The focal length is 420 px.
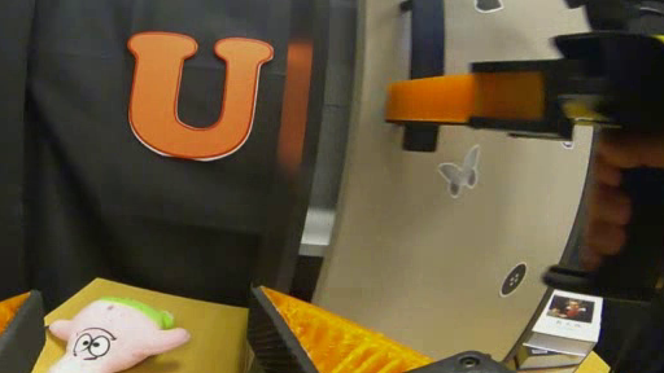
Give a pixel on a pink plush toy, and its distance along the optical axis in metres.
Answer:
(110, 338), 0.499 metres

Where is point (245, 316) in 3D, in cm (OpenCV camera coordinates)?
(-16.1, 32.1, 84.7)

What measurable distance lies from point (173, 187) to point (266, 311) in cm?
80.3

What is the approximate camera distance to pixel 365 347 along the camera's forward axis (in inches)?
4.78

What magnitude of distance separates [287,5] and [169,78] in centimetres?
32.9

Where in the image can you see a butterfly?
(457, 172)

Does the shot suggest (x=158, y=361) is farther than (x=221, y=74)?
No

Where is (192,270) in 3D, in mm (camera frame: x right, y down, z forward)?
(-310, 230, 919)

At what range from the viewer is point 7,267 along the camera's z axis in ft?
2.648

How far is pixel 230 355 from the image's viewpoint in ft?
2.241

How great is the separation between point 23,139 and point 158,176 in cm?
36.9

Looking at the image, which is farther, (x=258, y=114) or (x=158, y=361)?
(x=258, y=114)

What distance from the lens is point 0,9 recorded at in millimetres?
610

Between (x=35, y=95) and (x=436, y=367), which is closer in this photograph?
(x=436, y=367)

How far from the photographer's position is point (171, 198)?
2.882 feet

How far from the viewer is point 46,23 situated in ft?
2.437

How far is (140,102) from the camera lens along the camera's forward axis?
0.827 metres

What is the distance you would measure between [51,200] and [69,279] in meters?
0.255

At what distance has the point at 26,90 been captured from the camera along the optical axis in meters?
0.773
